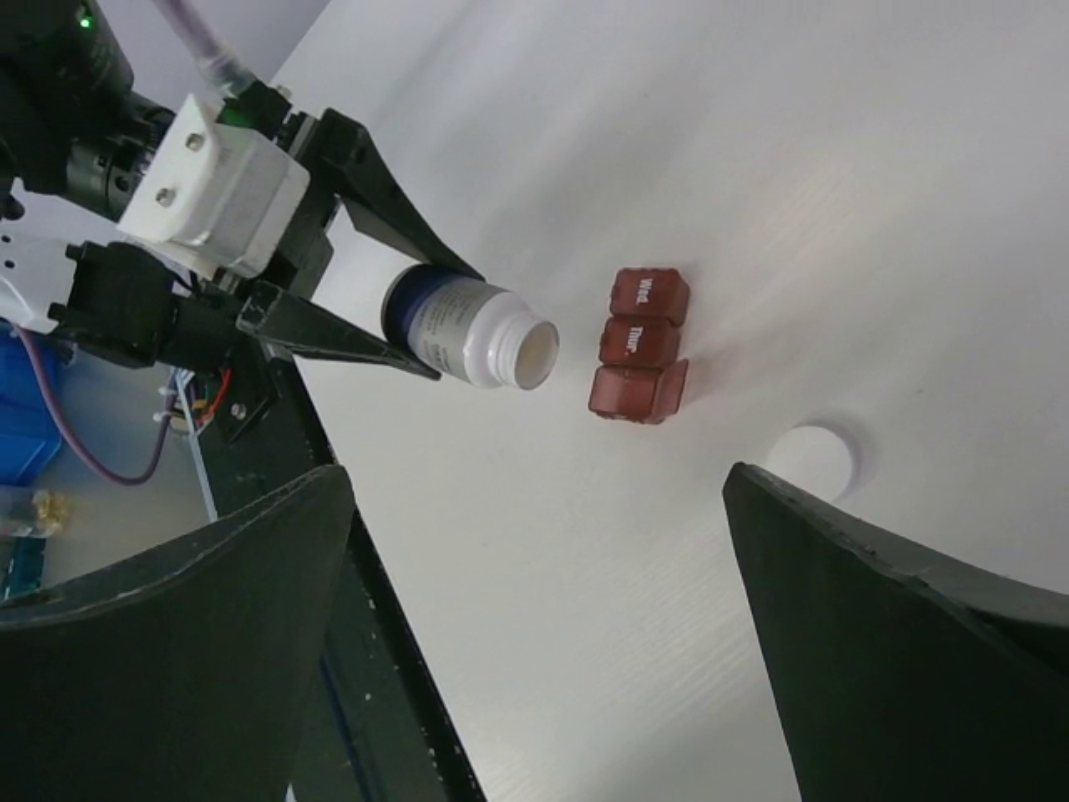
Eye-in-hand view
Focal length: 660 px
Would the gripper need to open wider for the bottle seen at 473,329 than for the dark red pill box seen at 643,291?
Yes

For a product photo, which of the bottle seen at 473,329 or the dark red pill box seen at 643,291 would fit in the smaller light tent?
The dark red pill box

